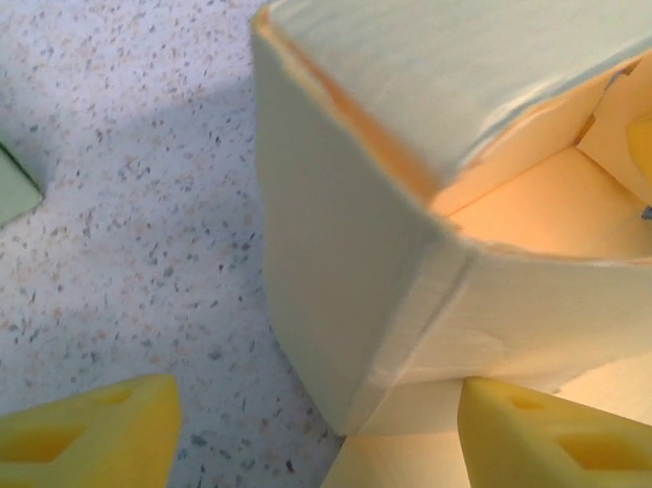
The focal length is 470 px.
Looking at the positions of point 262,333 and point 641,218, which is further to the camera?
point 641,218

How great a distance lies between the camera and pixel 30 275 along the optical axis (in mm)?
164

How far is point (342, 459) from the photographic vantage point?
0.480ft

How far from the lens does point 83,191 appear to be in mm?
179

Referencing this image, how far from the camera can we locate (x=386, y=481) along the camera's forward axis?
14.5 centimetres

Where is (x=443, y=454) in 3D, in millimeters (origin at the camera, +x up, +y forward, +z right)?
(-66, 149, 37)

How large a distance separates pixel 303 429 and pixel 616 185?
0.503 feet

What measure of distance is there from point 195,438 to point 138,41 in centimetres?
17.5

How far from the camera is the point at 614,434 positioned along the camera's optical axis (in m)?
0.071

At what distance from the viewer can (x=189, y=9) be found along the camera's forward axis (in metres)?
0.223

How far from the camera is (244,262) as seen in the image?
171mm

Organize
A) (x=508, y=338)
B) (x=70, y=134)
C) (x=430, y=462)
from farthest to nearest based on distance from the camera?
(x=70, y=134), (x=430, y=462), (x=508, y=338)

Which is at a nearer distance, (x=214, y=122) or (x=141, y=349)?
(x=141, y=349)

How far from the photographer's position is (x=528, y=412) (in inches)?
2.99

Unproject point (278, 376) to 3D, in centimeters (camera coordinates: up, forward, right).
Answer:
(-4.4, 15.6, -1.6)

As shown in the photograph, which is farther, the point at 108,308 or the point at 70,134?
the point at 70,134

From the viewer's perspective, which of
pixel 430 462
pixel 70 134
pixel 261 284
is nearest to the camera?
pixel 430 462

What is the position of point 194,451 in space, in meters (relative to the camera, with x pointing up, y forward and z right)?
(-0.064, 0.145, -0.041)

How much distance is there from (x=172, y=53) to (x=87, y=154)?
63 mm

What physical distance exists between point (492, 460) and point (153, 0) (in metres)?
0.241

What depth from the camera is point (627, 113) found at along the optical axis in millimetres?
169

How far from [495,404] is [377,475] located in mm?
81

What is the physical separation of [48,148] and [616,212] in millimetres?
228
